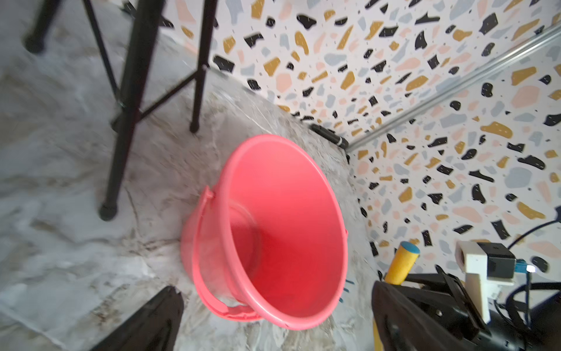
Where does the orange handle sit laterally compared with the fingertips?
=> Left by 7.0 centimeters
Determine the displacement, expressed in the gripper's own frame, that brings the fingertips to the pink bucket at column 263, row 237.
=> Left by 2.6 centimeters, down by 17.8 centimeters, forward by 24.0 centimeters
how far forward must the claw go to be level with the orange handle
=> 7.1 centimeters
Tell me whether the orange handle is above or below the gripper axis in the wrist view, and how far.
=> Down by 11.1 centimeters
